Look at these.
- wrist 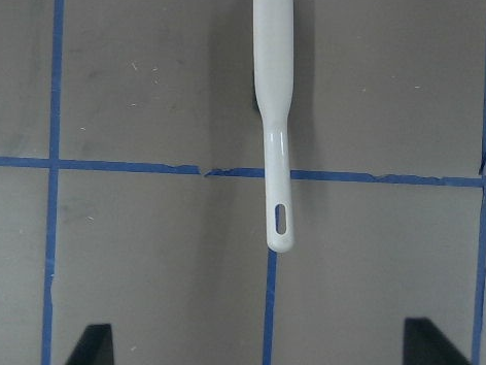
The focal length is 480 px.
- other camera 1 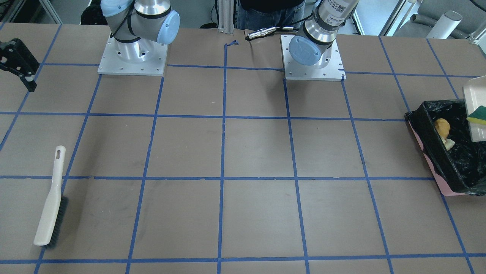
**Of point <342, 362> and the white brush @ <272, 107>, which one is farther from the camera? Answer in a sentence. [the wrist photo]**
I'd go with point <342, 362>.

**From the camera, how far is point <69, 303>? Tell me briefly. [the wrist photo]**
Estimated at 505 mm.

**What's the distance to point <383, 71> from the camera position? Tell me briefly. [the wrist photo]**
About 522 mm from the camera.

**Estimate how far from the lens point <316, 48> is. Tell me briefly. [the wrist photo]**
About 511 mm from the camera.

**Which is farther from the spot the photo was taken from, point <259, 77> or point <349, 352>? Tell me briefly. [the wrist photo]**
Point <349, 352>, I'd say.

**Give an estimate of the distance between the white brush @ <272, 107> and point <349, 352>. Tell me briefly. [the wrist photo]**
About 286 mm, straight-line.

